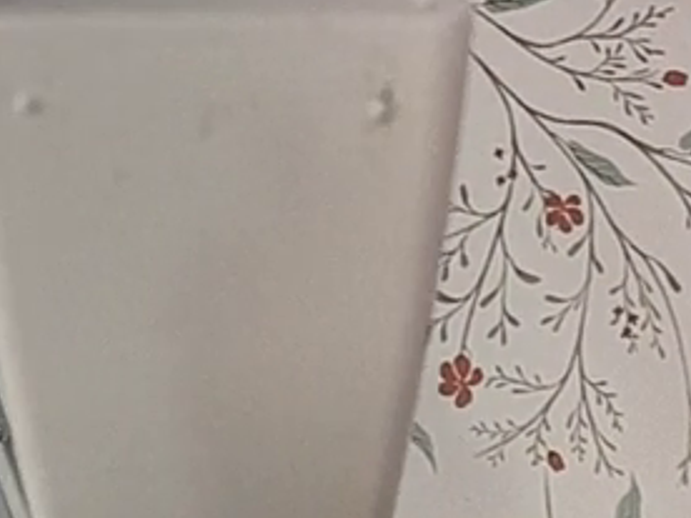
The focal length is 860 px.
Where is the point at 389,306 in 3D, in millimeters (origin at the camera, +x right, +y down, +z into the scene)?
(3, 3, 52)

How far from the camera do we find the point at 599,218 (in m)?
0.313

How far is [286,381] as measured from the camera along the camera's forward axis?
54 millimetres

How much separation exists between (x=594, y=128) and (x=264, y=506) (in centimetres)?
28.1

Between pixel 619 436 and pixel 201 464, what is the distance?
0.276m

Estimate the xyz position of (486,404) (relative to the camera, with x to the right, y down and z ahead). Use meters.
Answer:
(0.054, 0.055, 0.320)

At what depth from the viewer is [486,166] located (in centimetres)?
32.7

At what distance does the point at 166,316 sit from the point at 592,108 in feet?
0.957

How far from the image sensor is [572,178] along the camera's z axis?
31.7 cm

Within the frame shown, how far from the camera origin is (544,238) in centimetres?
31.8

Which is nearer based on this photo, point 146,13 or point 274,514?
point 146,13

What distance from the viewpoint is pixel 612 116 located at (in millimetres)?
314

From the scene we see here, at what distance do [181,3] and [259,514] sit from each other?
0.123 feet

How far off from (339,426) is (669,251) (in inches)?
10.82

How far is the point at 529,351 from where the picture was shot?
1.040 ft

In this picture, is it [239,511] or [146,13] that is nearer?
[146,13]

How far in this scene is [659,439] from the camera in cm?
30.0

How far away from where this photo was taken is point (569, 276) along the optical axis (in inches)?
12.38

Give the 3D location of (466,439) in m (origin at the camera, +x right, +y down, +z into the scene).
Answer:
(0.047, 0.069, 0.321)

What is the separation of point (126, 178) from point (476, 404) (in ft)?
0.949
